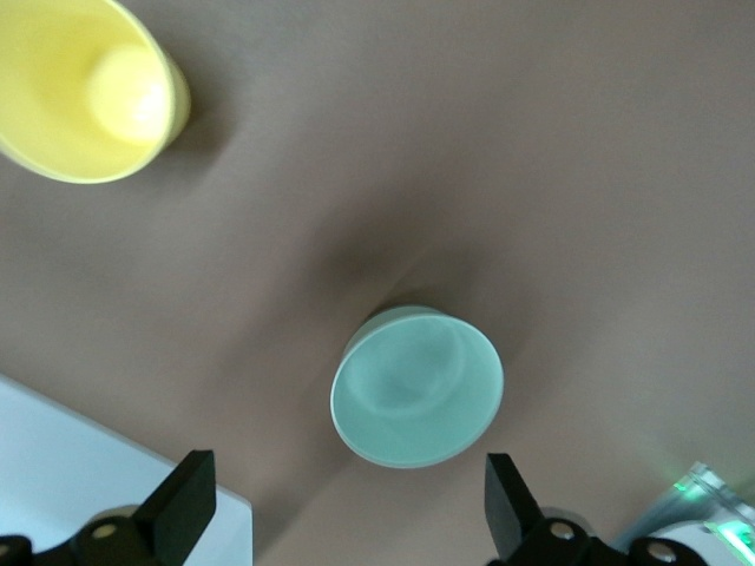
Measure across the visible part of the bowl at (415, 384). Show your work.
Physical size ≈ 11.6 cm
Opposite edges: (341, 360), (492, 421)
Apparent size = sqrt((492 - 341)^2 + (421 - 360)^2) = 163 px
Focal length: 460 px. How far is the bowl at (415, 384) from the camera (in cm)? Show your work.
Depth = focal length * physical size / apparent size = 460 * 11.6 / 163 = 32.7 cm
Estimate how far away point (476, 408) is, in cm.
33.1
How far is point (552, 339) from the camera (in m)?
0.36
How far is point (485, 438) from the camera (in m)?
0.39
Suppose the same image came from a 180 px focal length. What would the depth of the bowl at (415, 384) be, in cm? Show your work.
Depth = focal length * physical size / apparent size = 180 * 11.6 / 163 = 12.8 cm
